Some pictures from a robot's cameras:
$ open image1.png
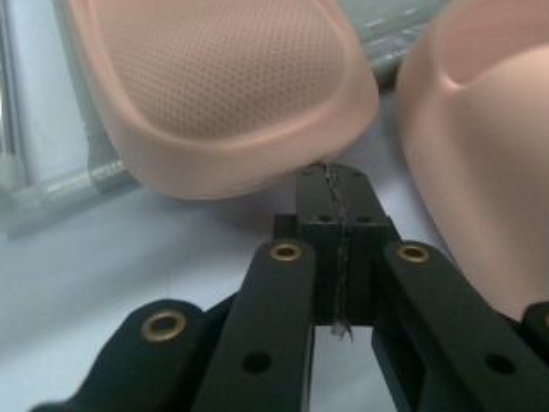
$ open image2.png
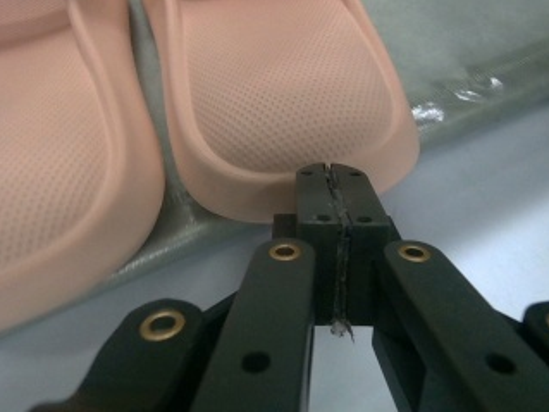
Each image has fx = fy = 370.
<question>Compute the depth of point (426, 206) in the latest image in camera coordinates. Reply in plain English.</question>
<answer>Relative to the camera, point (426, 206) in the latest image sits at a depth of 5.6 inches.</answer>
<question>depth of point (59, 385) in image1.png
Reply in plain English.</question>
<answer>Point (59, 385) in image1.png appears at a camera distance of 4.4 inches.</answer>
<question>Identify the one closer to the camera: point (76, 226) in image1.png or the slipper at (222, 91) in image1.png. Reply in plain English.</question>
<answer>Checking point (76, 226) in image1.png against the slipper at (222, 91) in image1.png, the one with less depth is the slipper at (222, 91) in image1.png.</answer>
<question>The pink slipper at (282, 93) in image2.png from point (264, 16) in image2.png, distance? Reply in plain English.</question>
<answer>Going straight from the pink slipper at (282, 93) in image2.png to point (264, 16) in image2.png covers 2.0 inches.</answer>
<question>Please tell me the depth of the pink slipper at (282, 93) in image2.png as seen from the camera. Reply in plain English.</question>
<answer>Along the camera's viewing axis, the pink slipper at (282, 93) in image2.png is 5.0 inches out.</answer>
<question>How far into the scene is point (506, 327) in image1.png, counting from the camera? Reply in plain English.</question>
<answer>Point (506, 327) in image1.png lies at roughly 2.1 inches from the camera.</answer>
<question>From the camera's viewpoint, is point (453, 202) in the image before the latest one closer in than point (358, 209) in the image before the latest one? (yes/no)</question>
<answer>no</answer>
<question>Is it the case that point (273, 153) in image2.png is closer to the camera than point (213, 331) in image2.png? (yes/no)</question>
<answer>no</answer>
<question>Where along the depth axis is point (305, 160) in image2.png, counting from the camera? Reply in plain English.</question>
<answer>Point (305, 160) in image2.png appears at a camera distance of 4.7 inches.</answer>
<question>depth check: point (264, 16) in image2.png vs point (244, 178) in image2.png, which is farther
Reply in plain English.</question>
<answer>Between point (264, 16) in image2.png and point (244, 178) in image2.png, the one lying at greater depth is point (264, 16) in image2.png.</answer>
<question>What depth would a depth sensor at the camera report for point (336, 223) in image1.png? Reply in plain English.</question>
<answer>The distance between the lens and point (336, 223) in image1.png is 3.2 inches.</answer>
